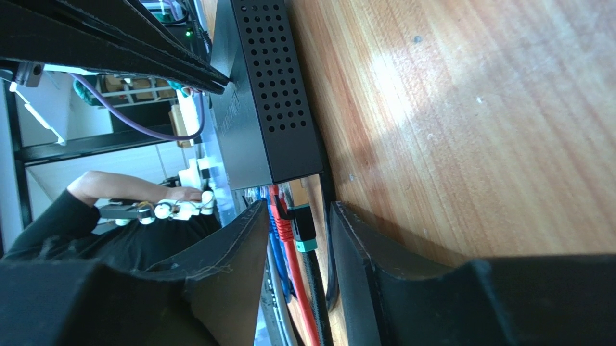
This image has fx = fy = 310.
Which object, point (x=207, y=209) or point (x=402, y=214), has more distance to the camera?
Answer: point (x=207, y=209)
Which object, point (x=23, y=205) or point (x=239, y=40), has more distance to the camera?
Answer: point (x=23, y=205)
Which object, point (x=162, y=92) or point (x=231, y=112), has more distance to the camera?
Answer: point (x=162, y=92)
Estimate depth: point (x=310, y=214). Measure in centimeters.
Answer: 14.3
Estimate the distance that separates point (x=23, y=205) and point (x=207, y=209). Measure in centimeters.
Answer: 380.4
